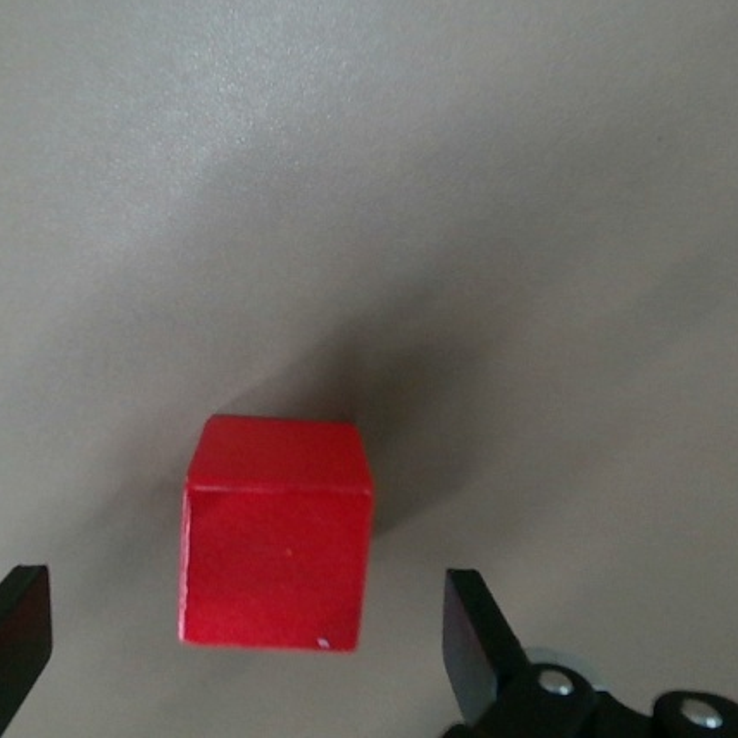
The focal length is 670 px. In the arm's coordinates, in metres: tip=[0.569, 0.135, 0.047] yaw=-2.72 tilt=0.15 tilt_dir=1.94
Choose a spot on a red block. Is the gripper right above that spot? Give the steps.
Red block: at (280, 492)
Spot straight below the gripper: (249, 582)
Offset right in the image ~ 0.008 m
Offset up in the image ~ 0.024 m
Image right, in the arm's axes = (cos(yaw), sin(yaw)) = (cos(-2.72), sin(-2.72)) = (-0.912, -0.409)
Image up, in the arm's axes = (-sin(yaw), cos(yaw)) = (0.409, -0.912)
Move = offset right * image right + offset up * image up = 0.008 * (-0.912, -0.409) + 0.024 * (0.409, -0.912) = (0.003, -0.025) m
Target = tip + move = (0.569, 0.135) + (0.003, -0.025) = (0.572, 0.110) m
Distance to move = sqrt(0.003**2 + (-0.025)**2) = 0.025 m
Lined up (within 0.02 m)? 0.025 >= 0.02, so no
